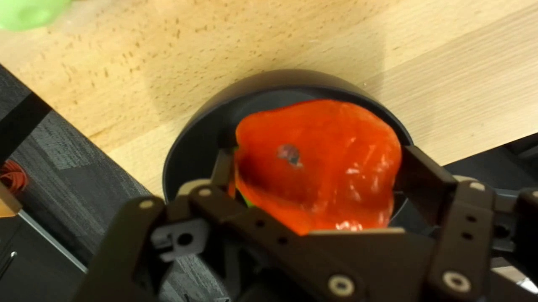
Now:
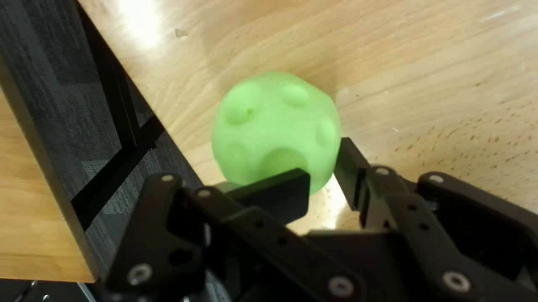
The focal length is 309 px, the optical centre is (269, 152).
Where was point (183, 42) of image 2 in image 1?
out of view
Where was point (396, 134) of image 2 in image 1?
out of view
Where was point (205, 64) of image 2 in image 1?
out of view
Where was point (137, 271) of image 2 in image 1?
on the gripper
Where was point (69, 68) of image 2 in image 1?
out of view
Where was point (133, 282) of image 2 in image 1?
on the gripper
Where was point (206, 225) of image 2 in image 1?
on the gripper
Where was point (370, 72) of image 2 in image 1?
out of view
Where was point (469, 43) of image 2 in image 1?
out of view
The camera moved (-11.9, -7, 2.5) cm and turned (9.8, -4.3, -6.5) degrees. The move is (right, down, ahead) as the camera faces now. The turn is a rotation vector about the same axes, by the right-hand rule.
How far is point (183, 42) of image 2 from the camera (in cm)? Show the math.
Match in image 1: out of view, so can't triangulate
Estimated depth: about 16.6 cm
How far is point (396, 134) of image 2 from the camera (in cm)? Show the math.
Match in image 1: out of view, so can't triangulate
Estimated depth: about 17.8 cm
